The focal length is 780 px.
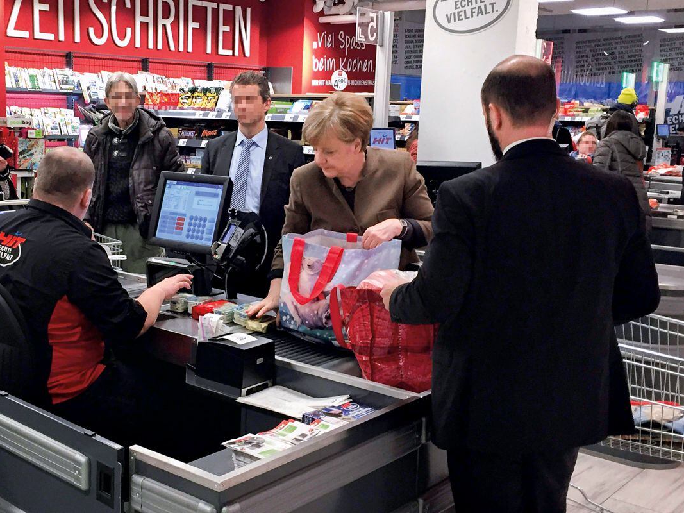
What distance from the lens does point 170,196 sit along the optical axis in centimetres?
301

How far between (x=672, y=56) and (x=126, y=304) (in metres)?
20.6

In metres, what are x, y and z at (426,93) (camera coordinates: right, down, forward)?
(0.61, -1.16, 5.59)

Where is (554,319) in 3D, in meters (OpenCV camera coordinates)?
(0.47, 0.14, 1.74)

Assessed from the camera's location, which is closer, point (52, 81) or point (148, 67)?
point (52, 81)

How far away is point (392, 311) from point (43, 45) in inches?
379

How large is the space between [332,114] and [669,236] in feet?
15.1

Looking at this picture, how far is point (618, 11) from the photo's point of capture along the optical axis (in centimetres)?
1350

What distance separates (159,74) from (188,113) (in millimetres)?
3186

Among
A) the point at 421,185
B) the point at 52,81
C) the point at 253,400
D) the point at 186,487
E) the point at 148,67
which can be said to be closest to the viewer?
the point at 186,487

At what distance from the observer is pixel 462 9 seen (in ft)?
17.4

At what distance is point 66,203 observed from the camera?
2498mm

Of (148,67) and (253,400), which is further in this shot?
(148,67)

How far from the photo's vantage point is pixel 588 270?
175 cm

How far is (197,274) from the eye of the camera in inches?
117

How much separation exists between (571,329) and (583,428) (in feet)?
0.79

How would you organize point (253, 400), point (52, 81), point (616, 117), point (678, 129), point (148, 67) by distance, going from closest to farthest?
point (253, 400) < point (616, 117) < point (52, 81) < point (148, 67) < point (678, 129)

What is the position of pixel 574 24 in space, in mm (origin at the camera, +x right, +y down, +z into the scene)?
(5935, -5927, 19966)

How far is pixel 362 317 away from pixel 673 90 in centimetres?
2125

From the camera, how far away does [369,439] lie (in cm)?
181

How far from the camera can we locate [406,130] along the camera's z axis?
438 inches

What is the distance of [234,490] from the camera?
1475mm

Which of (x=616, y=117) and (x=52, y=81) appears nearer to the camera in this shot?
(x=616, y=117)
